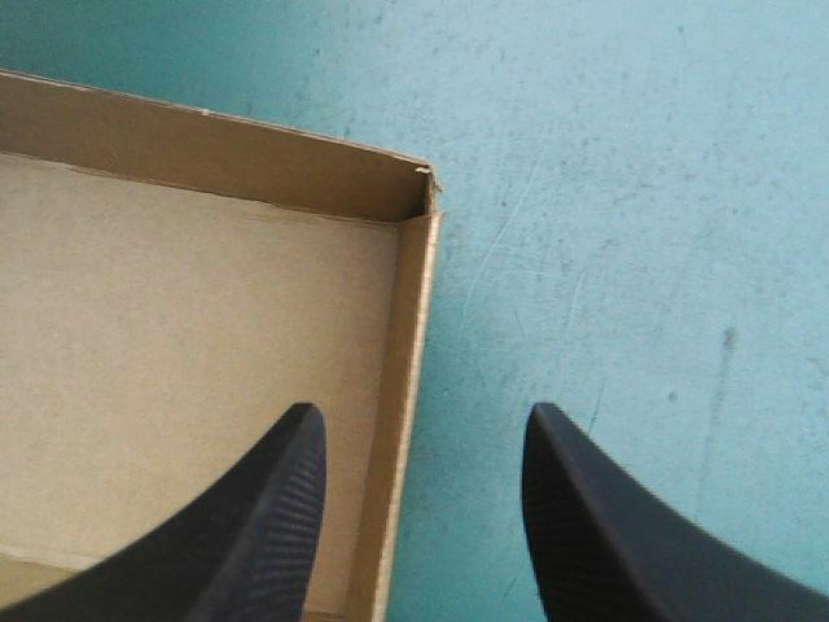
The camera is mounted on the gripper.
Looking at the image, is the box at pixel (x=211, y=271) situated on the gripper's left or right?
To bring the tool in line with the box at pixel (x=211, y=271), nudge it left.
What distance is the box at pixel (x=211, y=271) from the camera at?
The image puts the box at pixel (x=211, y=271) at a depth of 29.5 centimetres.
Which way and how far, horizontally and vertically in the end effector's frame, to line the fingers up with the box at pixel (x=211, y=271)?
In the gripper's own frame, pointing the fingers straight at the box at pixel (x=211, y=271) calls for a shift of 9.4 centimetres left and 2.7 centimetres down.
